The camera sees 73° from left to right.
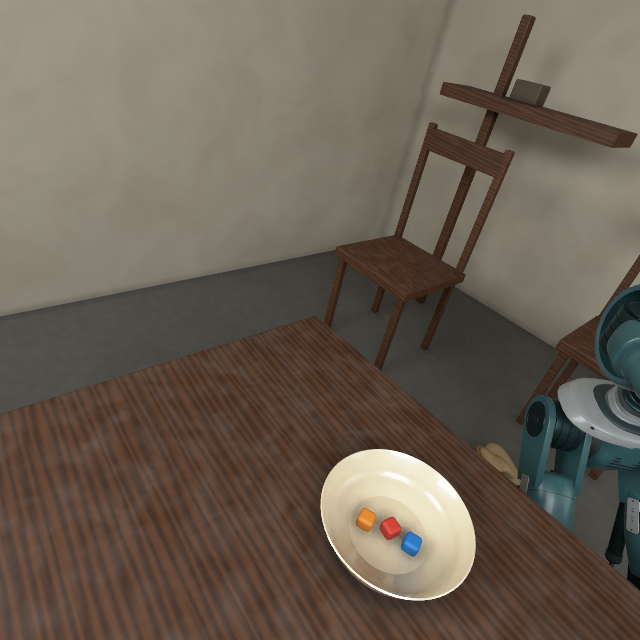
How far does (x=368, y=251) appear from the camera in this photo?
7.189 ft

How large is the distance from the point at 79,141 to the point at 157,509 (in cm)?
175.4

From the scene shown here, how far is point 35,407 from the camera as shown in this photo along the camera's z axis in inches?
30.02

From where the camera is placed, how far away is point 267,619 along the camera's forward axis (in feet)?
1.858

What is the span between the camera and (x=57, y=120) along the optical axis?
174.9cm

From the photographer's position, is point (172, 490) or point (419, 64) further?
point (419, 64)

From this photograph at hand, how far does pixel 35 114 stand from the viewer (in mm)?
1693

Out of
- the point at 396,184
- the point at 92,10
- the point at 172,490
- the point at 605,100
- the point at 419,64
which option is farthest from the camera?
the point at 396,184

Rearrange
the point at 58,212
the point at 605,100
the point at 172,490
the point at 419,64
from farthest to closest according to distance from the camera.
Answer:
1. the point at 419,64
2. the point at 605,100
3. the point at 58,212
4. the point at 172,490

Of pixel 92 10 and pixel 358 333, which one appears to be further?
pixel 358 333

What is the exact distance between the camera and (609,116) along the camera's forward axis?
2.255 metres

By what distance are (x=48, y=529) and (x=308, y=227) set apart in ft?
8.496

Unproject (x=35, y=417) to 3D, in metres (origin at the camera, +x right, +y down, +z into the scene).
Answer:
(-0.488, 0.167, 0.746)

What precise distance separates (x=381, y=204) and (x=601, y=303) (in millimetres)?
1651

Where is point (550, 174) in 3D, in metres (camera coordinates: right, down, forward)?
(1.343, -0.848, 2.532)

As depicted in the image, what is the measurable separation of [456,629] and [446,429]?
378 millimetres

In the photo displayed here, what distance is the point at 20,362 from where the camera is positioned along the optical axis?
1.816 meters

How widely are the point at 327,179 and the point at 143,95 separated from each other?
1.274m

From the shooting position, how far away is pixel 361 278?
3.022 m

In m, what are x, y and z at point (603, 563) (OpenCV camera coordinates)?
(0.475, 0.408, 0.728)

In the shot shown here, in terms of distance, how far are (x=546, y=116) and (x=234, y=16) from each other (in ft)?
4.824

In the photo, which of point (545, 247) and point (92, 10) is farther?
point (545, 247)

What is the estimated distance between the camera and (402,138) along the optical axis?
3123 mm
